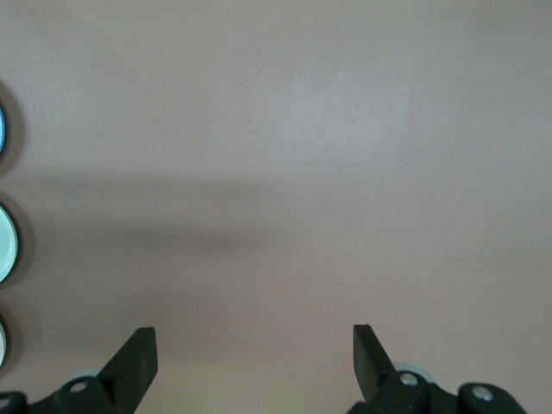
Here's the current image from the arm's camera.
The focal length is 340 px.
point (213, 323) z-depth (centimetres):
62.7
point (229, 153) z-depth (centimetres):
57.0
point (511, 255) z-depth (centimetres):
60.7
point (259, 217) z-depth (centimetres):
59.0
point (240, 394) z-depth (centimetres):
65.4
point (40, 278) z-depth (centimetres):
60.6
